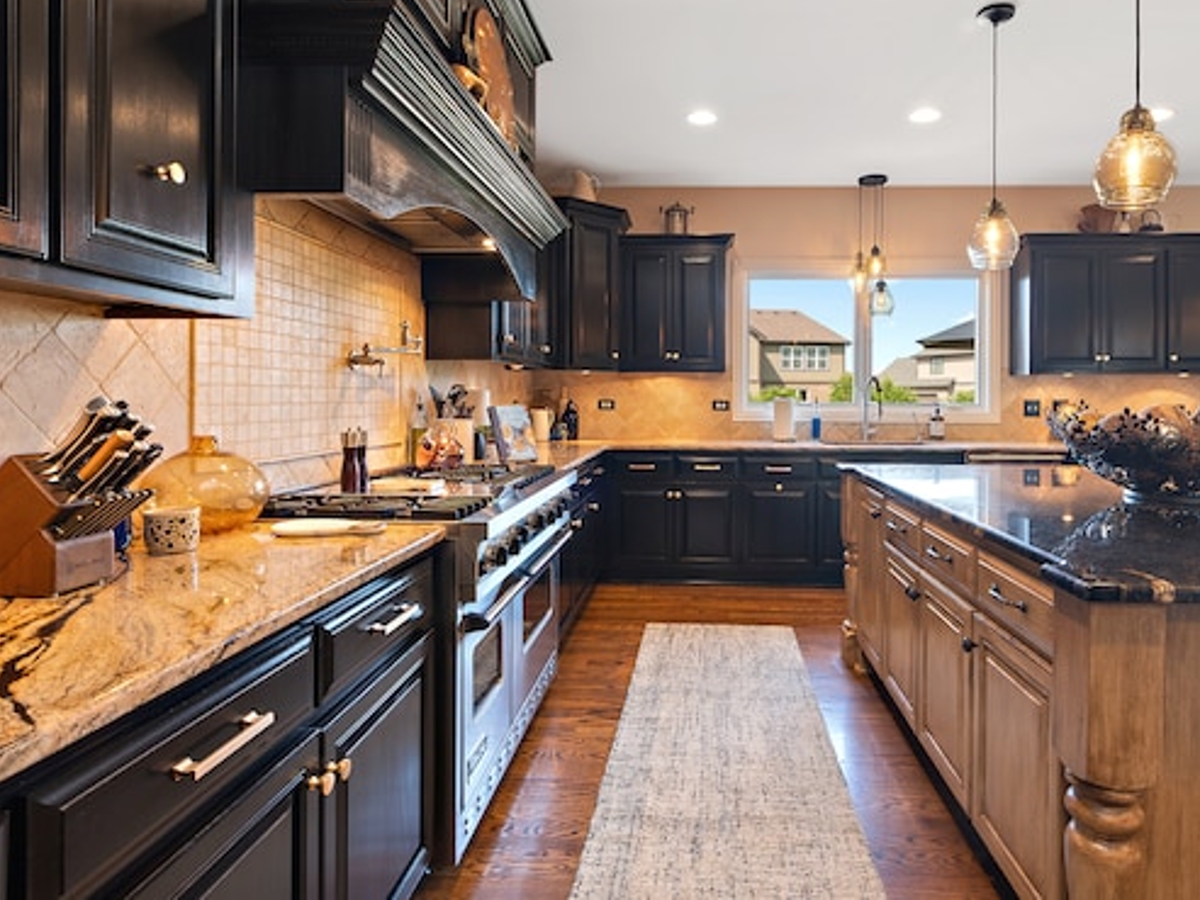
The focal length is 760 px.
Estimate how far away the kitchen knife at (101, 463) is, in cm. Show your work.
Edge pixels: (76, 480), (132, 431)
Real span across the view ~ 12.9 cm
Apparent span = sqrt((132 - 76)**2 + (480 - 431)**2) = 74 px
Depth = focal length * real span / apparent span = 760 * 12.9 / 74 = 132.5 cm
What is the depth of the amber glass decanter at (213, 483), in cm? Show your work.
Edge pixels: (164, 459), (256, 520)
Real span across the view ~ 25.1 cm
Apparent span = sqrt((256 - 164)**2 + (520 - 459)**2) = 110 px
Depth = focal length * real span / apparent span = 760 * 25.1 / 110 = 173.4 cm
